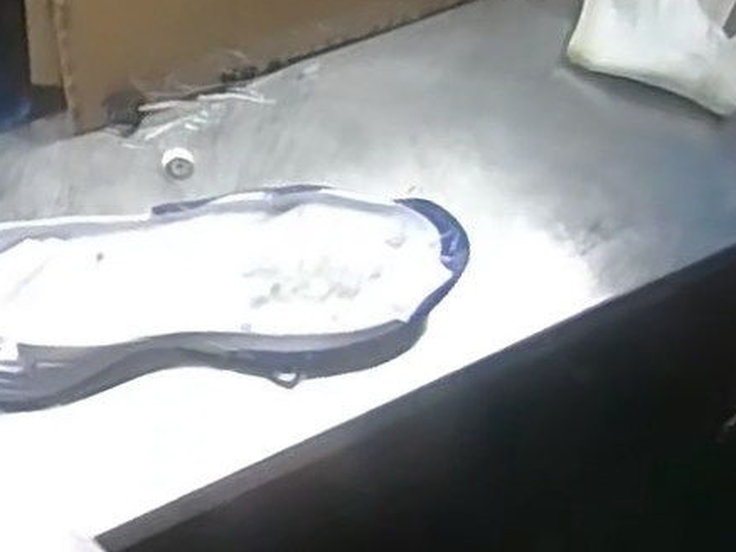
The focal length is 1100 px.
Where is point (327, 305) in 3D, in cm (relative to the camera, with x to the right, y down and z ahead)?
(-2.2, 1.5, 58.4)

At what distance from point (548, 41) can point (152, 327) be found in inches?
13.15

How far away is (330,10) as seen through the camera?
681mm

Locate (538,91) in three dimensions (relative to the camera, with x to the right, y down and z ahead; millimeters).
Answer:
(104, -116, 709)

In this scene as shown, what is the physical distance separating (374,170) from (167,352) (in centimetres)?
17.2

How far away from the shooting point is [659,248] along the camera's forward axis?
66.3cm

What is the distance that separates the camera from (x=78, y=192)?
1.990 feet

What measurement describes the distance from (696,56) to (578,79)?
0.224 feet

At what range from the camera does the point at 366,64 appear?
681mm

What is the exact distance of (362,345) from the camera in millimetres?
575

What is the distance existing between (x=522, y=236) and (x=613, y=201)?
2.77 inches

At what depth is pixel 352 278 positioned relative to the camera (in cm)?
58.7

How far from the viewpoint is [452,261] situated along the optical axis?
0.591 meters

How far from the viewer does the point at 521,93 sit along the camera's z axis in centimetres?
70.6

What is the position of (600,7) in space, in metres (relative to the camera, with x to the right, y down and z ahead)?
(0.143, -0.168, 0.713)

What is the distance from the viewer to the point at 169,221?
582 mm
